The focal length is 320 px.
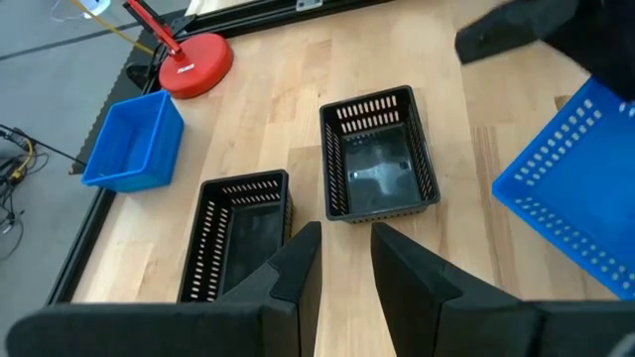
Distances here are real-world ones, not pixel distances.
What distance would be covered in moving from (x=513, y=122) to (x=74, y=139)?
2546 millimetres

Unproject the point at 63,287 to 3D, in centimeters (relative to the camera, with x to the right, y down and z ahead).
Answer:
(-34.9, 14.5, 43.3)

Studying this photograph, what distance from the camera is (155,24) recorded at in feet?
1.746

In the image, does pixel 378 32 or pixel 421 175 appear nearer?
pixel 421 175

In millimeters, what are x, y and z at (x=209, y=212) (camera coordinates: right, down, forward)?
(-132, 38, 386)

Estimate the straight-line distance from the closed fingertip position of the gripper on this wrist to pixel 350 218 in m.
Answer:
0.213

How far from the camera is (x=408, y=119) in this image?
390 mm

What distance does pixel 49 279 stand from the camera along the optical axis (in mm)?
1593

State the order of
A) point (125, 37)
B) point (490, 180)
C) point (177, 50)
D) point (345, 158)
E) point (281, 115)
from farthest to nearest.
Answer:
point (125, 37) → point (177, 50) → point (281, 115) → point (345, 158) → point (490, 180)

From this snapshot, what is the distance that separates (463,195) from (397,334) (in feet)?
0.974

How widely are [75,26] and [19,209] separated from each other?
198.3cm

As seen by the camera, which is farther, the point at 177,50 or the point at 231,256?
the point at 177,50

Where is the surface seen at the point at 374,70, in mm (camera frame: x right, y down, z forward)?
(80, -162, 474)

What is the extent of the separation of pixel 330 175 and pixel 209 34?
42.9 centimetres

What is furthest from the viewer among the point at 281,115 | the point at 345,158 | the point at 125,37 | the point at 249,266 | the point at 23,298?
the point at 125,37

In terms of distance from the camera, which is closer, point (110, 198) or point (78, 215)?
point (110, 198)

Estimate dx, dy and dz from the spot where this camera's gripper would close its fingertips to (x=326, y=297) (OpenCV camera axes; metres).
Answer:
(-0.003, 0.104, 0.229)

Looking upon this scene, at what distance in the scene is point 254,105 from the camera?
1.698 feet

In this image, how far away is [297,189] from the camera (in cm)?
41.6

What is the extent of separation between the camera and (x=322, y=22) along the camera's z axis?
0.567 m

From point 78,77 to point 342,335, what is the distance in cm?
305.4

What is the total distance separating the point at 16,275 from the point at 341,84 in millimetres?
2118

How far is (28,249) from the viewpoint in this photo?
1.743 m

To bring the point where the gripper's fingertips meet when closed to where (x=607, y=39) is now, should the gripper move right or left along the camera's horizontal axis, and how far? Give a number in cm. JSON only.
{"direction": "right", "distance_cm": 14.9}

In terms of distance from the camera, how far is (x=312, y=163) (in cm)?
42.9

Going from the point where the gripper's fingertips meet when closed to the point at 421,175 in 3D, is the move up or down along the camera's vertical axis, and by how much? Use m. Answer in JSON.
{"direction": "up", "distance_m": 0.025}

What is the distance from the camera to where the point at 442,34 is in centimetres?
46.7
